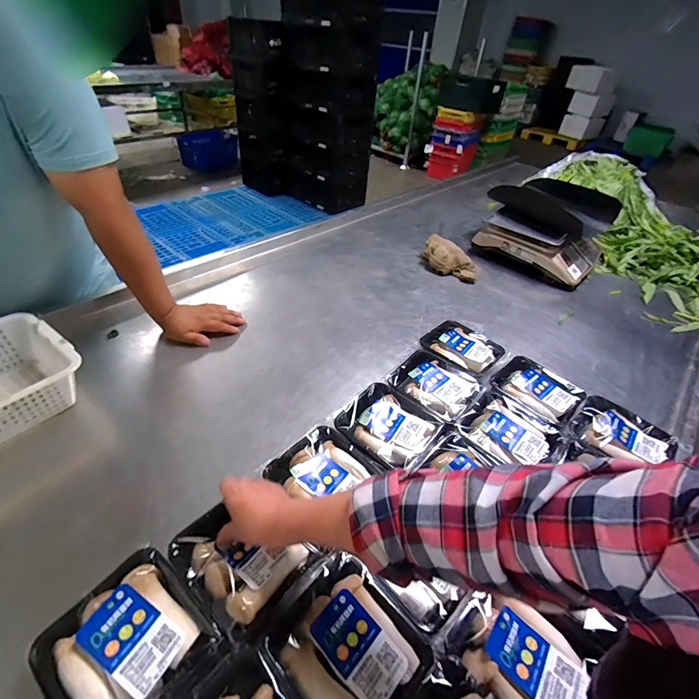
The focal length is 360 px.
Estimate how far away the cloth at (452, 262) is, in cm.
111.4
